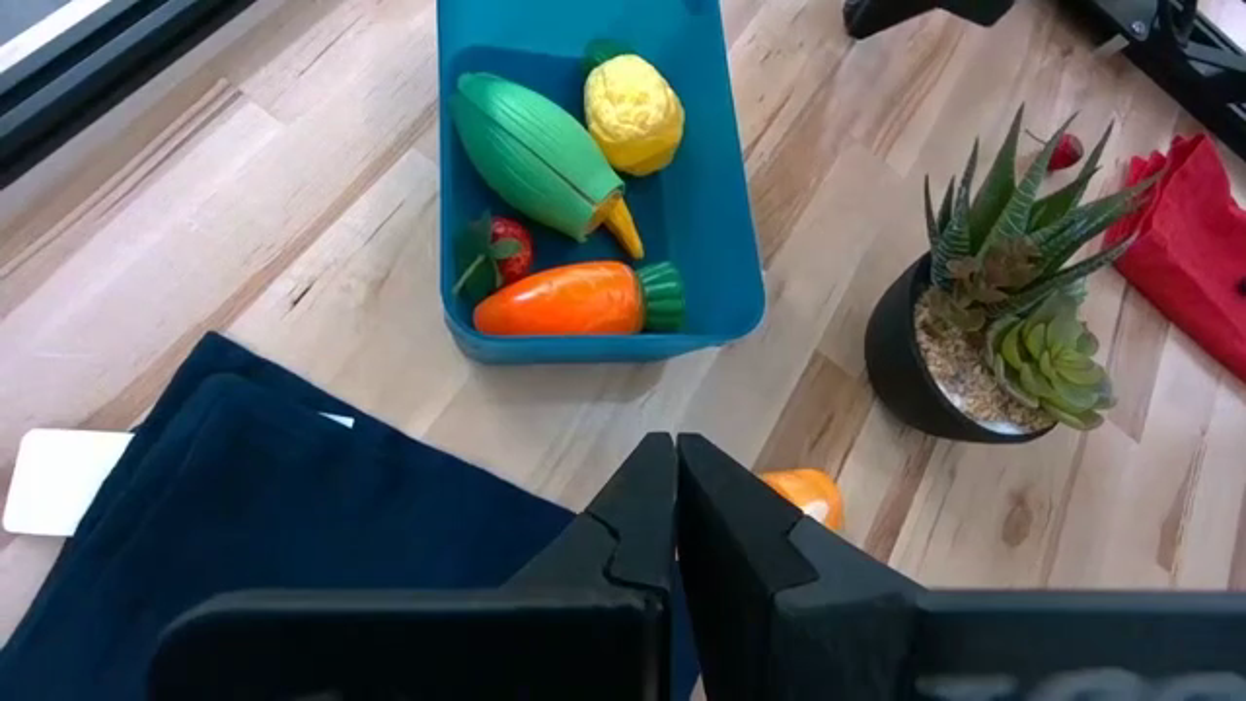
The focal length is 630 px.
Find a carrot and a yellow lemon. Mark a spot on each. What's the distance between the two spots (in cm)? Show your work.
Carrot: pixel (594, 298), depth ≈ 26.1 cm
Yellow lemon: pixel (633, 110), depth ≈ 28.3 cm
Difference across the image ≈ 8.9 cm
Depth difference = 28.3 − 26.1 = 2.2 cm
Straight-line distance = √(difference across the image² + depth difference²) = √(8.9² + 2.2²) = 9.2 cm
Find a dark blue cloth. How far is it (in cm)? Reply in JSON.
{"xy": [257, 497], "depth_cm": 23.2}
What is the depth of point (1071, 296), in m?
0.292
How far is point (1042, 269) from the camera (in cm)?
27.0
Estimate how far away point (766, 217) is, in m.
0.350
